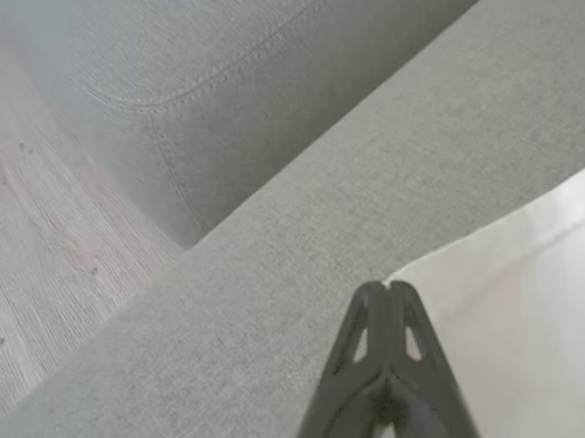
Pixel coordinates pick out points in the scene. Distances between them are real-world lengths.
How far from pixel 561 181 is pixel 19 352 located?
2.505 feet

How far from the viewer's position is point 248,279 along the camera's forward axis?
0.25 metres

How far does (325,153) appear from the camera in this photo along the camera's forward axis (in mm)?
284

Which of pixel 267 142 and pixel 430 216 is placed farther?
pixel 267 142

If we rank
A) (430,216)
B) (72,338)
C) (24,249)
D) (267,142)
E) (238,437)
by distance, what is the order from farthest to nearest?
(24,249)
(72,338)
(267,142)
(430,216)
(238,437)

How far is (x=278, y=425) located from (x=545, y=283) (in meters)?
0.12

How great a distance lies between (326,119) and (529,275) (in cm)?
28.6

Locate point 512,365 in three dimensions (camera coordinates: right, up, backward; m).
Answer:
(0.079, -0.053, -0.165)

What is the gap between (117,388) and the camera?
0.810ft

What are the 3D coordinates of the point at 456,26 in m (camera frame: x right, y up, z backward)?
(0.102, 0.121, -0.304)

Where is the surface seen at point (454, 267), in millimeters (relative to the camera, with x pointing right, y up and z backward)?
(62, -19, -184)

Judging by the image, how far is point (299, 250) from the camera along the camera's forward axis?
245mm

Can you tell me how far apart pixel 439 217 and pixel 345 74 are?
24.3 cm

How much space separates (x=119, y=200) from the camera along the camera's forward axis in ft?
2.75

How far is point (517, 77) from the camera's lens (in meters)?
0.25

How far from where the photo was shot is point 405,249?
21.8 centimetres

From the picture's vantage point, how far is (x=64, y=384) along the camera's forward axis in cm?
27.1

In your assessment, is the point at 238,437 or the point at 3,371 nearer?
the point at 238,437

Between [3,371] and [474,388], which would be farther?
[3,371]

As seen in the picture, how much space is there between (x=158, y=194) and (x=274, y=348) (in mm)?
267

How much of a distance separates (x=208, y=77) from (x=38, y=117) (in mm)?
744

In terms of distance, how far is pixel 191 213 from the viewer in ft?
1.49

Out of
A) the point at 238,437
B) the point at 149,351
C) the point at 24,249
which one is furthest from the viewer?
the point at 24,249
